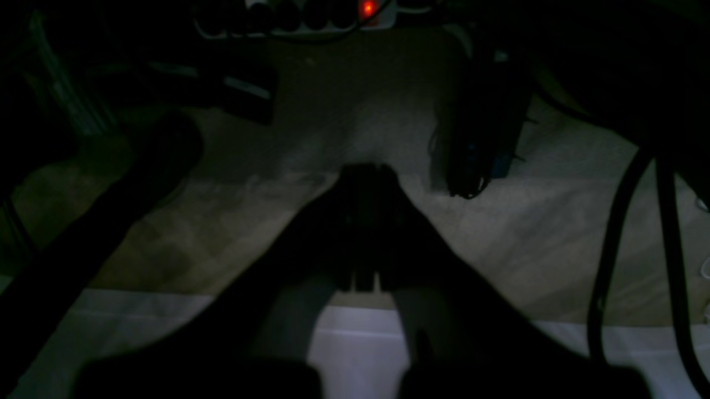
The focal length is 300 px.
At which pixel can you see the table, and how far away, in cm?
(355, 354), 95.1 cm

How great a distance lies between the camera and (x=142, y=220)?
3.065 feet

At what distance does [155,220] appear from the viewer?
0.928m

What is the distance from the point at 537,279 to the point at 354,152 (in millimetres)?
697

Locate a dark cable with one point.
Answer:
[610, 243]

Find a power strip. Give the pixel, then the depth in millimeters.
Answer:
[310, 17], 441 millimeters

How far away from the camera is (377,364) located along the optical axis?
0.944 m

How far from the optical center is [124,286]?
120.0 centimetres

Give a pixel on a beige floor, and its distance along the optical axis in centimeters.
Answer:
[343, 127], 66.6 centimeters

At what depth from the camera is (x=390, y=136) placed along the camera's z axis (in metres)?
0.669

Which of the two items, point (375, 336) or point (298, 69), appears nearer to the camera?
point (298, 69)

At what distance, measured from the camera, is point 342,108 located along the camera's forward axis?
2.095 feet

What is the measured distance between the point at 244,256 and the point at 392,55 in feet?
2.529

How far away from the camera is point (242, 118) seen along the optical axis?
677 mm

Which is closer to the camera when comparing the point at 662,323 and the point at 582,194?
the point at 582,194

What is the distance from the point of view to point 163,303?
1109 millimetres

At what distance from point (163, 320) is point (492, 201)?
117.0cm

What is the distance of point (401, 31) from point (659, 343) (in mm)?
1363

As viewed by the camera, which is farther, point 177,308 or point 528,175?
point 177,308

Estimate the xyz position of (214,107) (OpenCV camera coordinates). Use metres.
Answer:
(-0.306, -0.199, 0.630)

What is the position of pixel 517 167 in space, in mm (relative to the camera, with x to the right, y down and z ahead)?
(360, -80, 692)
